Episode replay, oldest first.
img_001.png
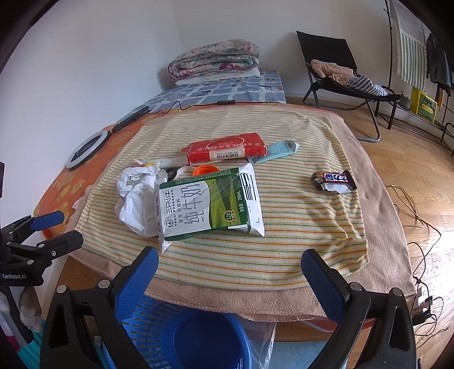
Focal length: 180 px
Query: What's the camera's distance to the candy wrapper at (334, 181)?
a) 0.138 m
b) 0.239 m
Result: b)
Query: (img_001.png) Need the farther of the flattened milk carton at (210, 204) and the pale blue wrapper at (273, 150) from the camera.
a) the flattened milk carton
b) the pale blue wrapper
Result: b)
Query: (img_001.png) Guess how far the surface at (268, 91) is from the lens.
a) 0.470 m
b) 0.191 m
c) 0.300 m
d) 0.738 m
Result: d)
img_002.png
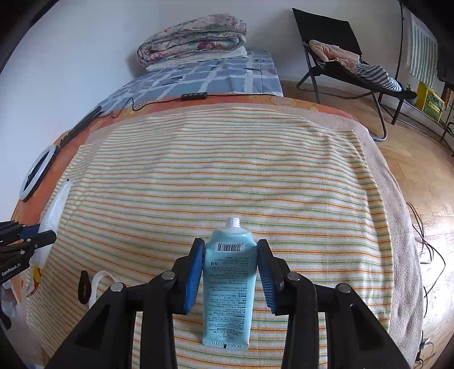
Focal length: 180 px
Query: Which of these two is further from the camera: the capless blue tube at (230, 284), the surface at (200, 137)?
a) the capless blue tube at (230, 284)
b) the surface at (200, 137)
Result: b)
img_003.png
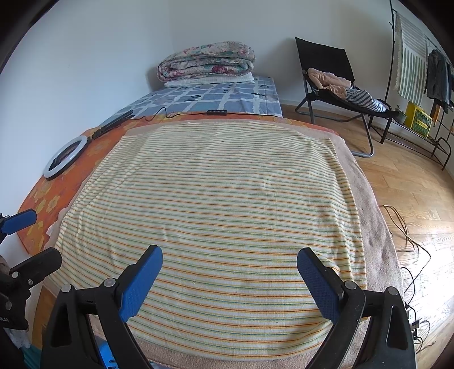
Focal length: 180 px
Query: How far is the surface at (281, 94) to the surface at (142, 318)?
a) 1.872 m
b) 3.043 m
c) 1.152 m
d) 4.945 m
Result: a)
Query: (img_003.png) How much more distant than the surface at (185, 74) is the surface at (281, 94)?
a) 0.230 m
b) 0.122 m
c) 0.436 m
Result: c)
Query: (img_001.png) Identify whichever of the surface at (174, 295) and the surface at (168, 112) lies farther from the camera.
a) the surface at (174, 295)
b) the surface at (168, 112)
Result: b)
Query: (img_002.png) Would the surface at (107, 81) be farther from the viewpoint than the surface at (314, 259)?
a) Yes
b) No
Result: a)
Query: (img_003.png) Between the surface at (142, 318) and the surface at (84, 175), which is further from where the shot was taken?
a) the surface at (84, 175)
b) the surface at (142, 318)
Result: a)
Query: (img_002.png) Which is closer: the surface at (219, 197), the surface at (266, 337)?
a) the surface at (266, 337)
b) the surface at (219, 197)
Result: a)
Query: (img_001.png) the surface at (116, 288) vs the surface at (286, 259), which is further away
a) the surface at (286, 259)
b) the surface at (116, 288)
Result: a)
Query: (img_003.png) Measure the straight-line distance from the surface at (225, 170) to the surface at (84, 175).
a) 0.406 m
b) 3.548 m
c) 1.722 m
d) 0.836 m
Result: a)
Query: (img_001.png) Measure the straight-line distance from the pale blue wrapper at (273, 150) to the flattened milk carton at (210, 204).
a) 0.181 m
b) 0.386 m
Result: a)
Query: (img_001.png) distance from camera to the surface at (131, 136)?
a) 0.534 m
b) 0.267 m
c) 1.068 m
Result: a)
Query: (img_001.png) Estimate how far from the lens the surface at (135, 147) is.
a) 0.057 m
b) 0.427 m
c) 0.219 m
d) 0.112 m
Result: b)
